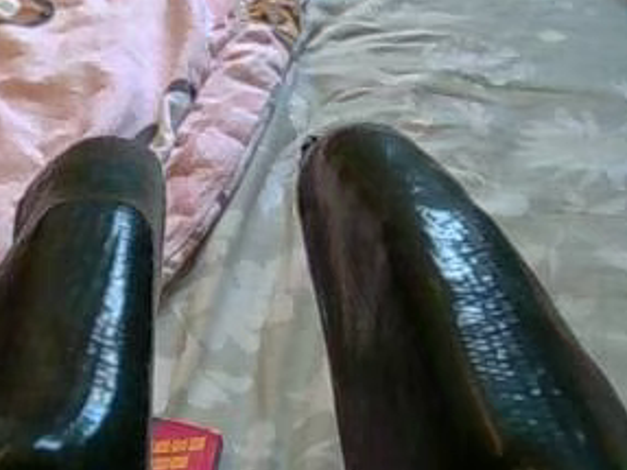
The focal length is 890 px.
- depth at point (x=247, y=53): 23.6 inches
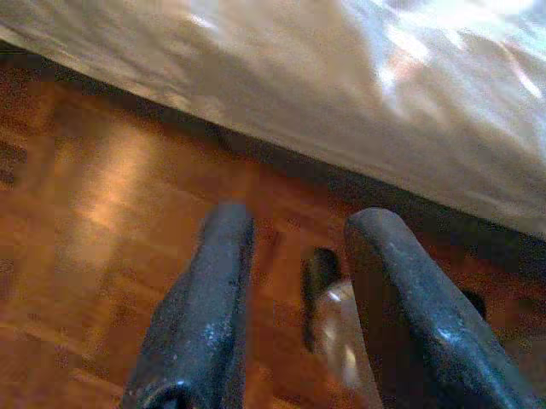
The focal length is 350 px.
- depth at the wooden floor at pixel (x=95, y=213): 26.7 inches
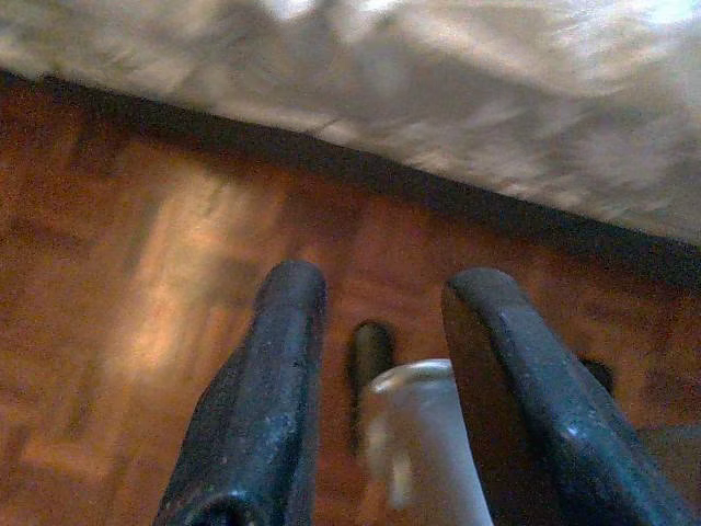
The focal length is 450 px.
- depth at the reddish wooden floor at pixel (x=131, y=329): 25.4 inches
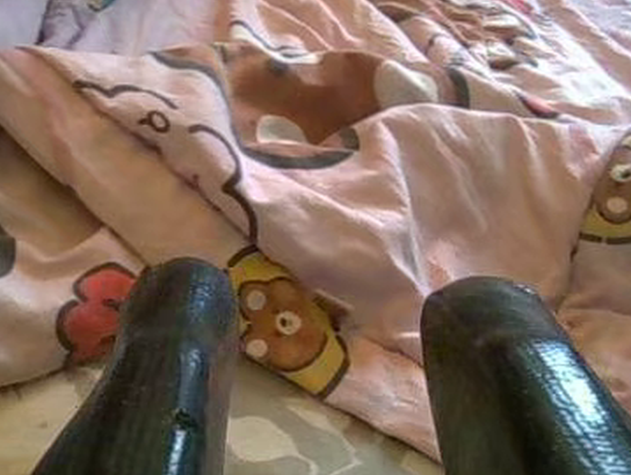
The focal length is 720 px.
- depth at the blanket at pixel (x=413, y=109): 16.5 inches
